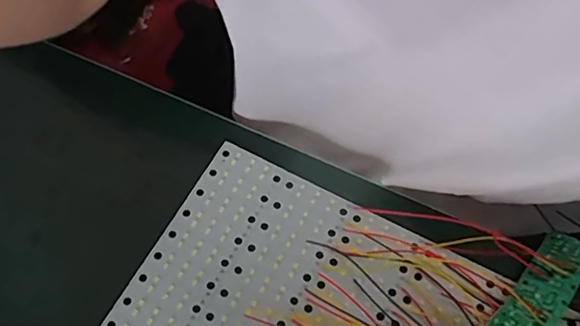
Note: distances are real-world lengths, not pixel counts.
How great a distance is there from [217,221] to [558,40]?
19.3 centimetres

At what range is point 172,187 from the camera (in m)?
0.331

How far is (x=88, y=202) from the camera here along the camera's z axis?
32.2cm

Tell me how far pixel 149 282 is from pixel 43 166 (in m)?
0.107

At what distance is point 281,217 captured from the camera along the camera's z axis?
0.327m

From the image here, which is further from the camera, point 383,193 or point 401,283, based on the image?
point 383,193

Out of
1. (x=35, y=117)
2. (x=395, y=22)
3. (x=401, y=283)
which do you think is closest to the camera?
(x=395, y=22)

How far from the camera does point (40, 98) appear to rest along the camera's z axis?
35.0 cm

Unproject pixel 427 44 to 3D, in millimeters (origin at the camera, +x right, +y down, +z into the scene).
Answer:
(65, -56, 279)

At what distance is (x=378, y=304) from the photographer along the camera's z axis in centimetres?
30.5

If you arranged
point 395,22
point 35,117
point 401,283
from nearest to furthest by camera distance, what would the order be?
point 395,22 < point 401,283 < point 35,117

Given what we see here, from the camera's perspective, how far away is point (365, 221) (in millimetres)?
329

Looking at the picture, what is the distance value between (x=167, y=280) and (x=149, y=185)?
64 millimetres

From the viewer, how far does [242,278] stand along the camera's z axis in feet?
1.005

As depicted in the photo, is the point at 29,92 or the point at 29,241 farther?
the point at 29,92

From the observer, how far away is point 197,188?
13.08 inches

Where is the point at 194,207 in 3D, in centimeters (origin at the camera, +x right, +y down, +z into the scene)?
(-6.0, 2.8, 32.5)

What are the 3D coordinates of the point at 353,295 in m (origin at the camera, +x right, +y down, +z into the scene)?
(0.035, 0.077, 0.307)

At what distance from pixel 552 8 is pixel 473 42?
0.114ft

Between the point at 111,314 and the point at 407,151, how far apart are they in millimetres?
201

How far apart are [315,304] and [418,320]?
0.189 feet

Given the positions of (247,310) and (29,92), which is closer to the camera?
(247,310)

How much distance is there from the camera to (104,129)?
346 millimetres
